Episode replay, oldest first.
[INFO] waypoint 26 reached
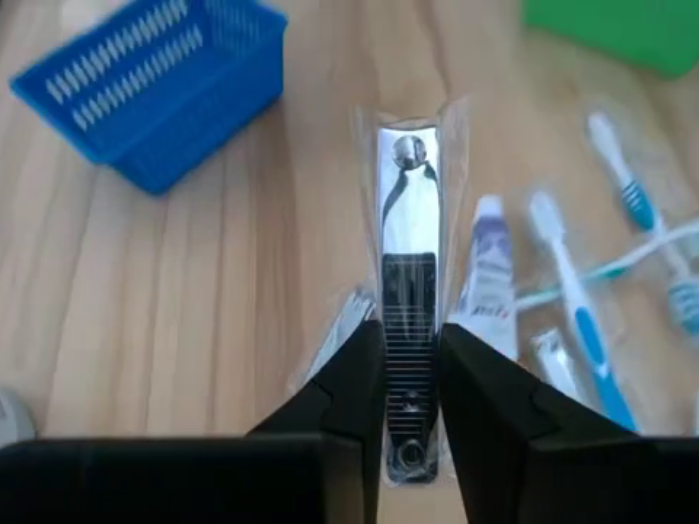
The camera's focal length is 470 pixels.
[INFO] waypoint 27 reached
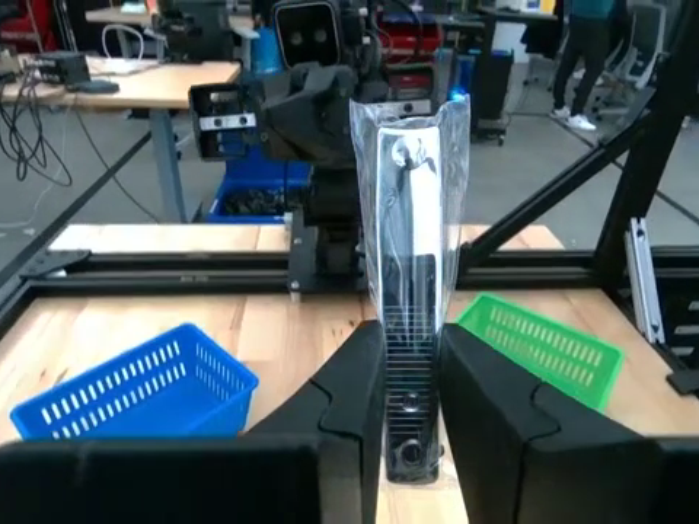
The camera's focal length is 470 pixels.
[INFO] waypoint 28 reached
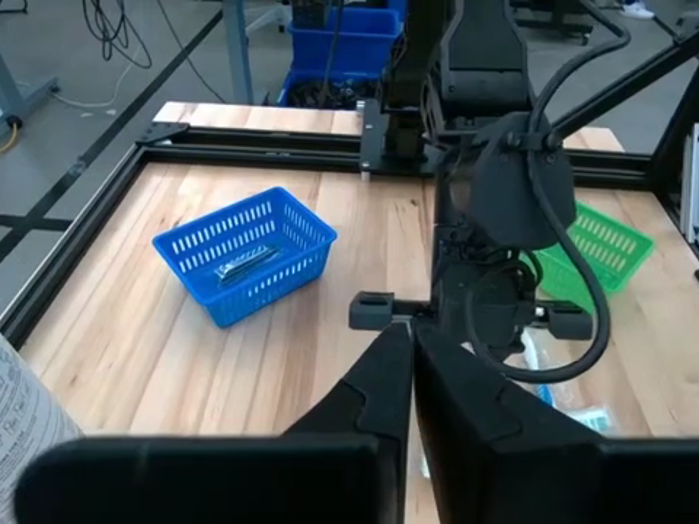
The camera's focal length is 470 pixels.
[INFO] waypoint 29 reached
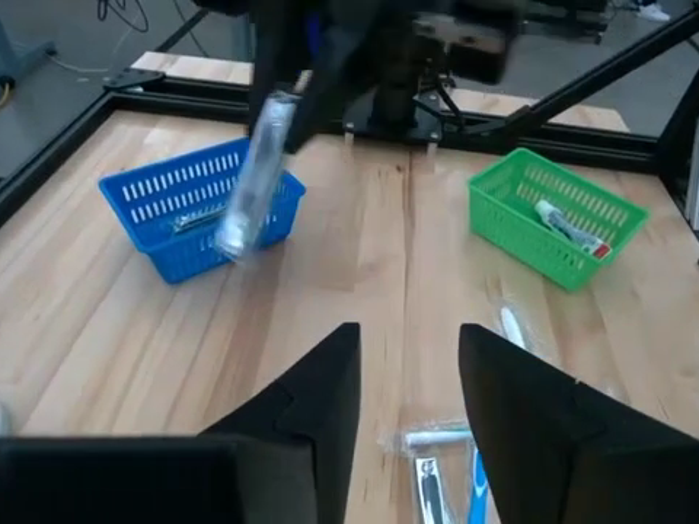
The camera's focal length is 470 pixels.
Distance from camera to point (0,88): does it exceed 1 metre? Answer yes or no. Yes
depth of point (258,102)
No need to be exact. 0.21 metres
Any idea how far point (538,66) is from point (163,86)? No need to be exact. 2.97 metres
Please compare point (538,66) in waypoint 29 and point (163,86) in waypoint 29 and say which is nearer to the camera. Point (163,86) in waypoint 29
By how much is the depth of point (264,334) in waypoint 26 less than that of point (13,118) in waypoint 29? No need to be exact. 1.90 metres
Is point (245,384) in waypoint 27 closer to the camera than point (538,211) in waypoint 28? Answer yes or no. No
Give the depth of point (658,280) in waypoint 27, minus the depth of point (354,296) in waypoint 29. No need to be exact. 0.19 metres
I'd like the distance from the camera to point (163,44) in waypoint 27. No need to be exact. 2.20 metres
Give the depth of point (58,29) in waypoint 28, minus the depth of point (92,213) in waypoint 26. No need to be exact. 3.01 metres
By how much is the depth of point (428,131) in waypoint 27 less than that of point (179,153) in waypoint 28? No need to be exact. 0.56 metres
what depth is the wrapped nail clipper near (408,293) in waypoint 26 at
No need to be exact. 0.10 metres
